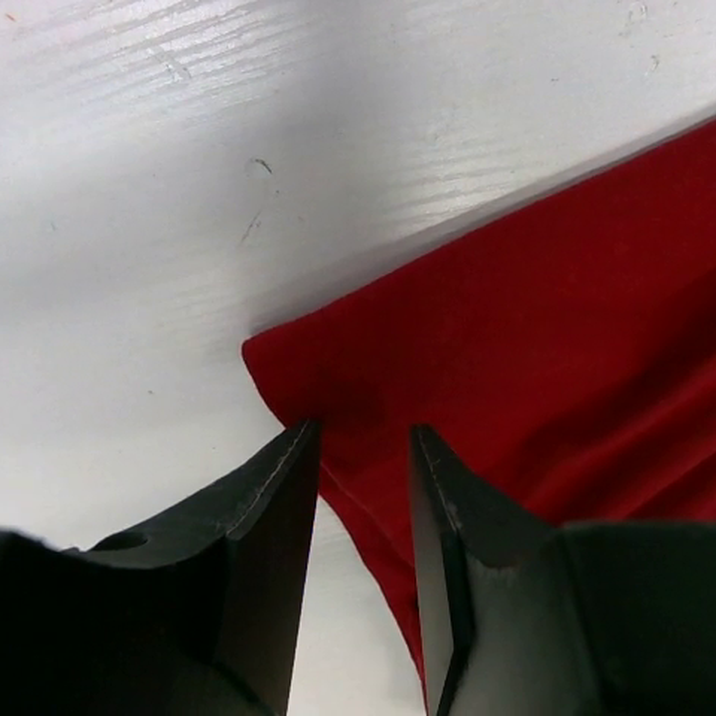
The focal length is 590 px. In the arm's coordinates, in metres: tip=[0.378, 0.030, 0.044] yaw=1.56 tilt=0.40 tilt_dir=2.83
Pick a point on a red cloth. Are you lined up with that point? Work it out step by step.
Red cloth: at (640, 346)
Going straight down, the gripper lands at: (357, 390)
Offset right in the picture ~ 0.083 m
Offset up in the picture ~ 0.011 m
Picture right, in the arm's axes = (cos(yaw), sin(yaw)) = (cos(1.56), sin(1.56)) = (0.011, 1.000)
Picture up, in the arm's axes = (-sin(yaw), cos(yaw)) = (-1.000, 0.011)
Move = offset right * picture right + offset up * picture up = 0.083 * (0.011, 1.000) + 0.011 * (-1.000, 0.011) = (-0.010, 0.083) m
Goal = tip + move = (0.378, 0.030) + (-0.010, 0.083) = (0.368, 0.113) m
Distance to move = sqrt((-0.010)**2 + 0.083**2) = 0.084 m
Lined up (within 0.02 m)? 0.084 >= 0.02, so no
